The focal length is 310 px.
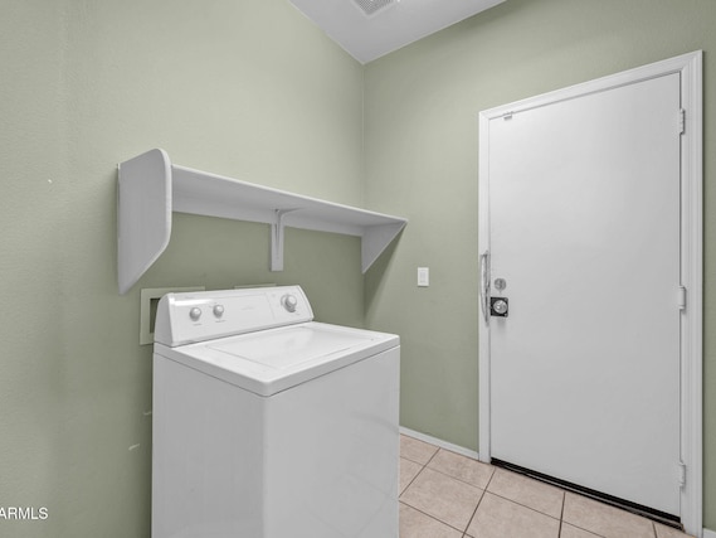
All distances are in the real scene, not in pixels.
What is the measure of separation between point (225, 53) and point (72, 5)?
55 cm

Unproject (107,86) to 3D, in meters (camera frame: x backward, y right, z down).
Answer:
(-1.10, -0.87, -0.64)

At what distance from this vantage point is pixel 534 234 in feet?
5.47

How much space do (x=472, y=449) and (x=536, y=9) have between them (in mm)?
2469

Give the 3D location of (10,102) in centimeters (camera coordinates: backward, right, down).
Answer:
(-93, -102, -49)

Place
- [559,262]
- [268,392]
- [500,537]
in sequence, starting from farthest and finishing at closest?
1. [559,262]
2. [500,537]
3. [268,392]

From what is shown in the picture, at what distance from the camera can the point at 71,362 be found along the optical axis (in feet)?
3.36

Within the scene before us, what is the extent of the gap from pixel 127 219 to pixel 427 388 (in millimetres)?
1841

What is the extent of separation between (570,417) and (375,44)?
2516mm

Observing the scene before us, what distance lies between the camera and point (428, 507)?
1494 millimetres

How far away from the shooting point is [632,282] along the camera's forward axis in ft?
4.71

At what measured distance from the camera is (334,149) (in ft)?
6.80

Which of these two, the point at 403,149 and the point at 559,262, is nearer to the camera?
the point at 559,262

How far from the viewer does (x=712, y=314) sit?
1283mm

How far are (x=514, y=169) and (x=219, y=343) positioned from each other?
1.68m

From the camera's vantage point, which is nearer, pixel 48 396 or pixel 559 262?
pixel 48 396

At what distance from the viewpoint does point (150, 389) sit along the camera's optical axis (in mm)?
1208

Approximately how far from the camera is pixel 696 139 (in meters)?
1.29

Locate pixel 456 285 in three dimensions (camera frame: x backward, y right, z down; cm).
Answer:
(-192, 60, 10)

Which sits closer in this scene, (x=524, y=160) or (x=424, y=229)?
(x=524, y=160)

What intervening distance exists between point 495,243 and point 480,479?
128 centimetres

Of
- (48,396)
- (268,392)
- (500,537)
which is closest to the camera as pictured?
(268,392)

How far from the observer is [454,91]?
1.92 metres
